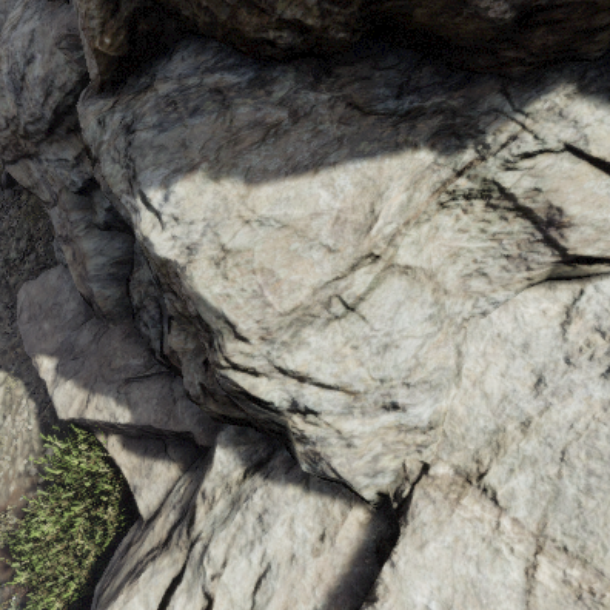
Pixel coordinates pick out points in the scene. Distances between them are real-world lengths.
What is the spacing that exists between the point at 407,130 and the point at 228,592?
396 cm

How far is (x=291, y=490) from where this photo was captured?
4393mm

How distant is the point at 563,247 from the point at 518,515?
1876mm

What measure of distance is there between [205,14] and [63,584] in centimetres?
682

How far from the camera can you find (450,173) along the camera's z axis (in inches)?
154

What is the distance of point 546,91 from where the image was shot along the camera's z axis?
364cm

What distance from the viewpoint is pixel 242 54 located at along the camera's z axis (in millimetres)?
3972

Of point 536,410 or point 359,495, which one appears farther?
point 359,495

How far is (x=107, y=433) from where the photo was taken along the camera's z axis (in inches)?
247

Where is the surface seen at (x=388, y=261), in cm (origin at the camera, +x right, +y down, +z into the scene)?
(62, -36, 382)

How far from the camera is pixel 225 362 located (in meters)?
3.92

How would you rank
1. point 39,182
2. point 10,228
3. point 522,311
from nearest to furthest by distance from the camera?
point 522,311 → point 39,182 → point 10,228

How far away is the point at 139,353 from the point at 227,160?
3247 millimetres

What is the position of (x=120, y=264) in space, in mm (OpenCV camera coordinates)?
(-2523, -570, 6473)

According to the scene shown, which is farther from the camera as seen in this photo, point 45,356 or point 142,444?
point 45,356

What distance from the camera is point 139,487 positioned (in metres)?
5.79

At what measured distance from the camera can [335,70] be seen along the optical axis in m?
3.79

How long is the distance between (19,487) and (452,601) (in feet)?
20.9

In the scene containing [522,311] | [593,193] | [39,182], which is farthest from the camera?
[39,182]

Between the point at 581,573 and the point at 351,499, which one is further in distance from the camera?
the point at 351,499

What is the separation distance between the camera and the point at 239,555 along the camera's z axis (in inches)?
172

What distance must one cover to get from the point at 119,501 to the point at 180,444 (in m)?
1.48

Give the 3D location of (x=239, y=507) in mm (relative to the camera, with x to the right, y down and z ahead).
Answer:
(-599, 1719, 4552)
